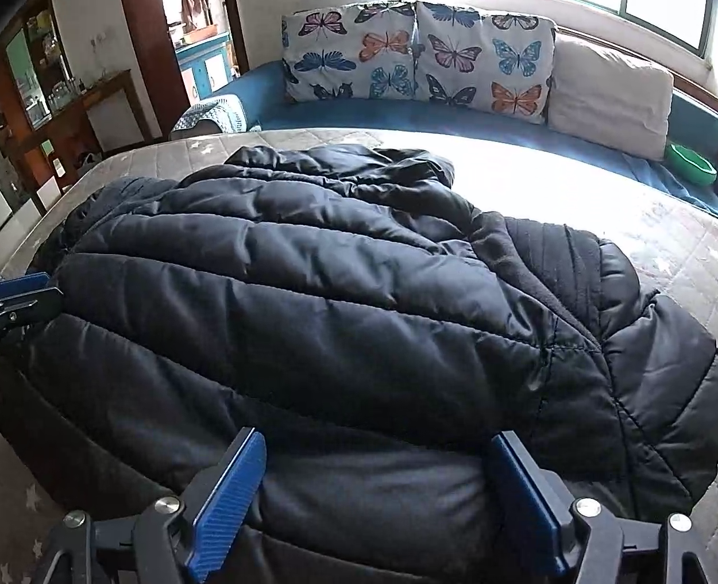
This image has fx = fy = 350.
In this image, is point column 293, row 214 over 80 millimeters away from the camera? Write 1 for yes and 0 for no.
1
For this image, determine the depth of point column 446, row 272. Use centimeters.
14.3
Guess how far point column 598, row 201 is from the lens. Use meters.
0.306
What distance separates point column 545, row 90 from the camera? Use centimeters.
128.0
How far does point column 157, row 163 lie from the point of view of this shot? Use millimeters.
466
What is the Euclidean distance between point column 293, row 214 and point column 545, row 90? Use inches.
66.4
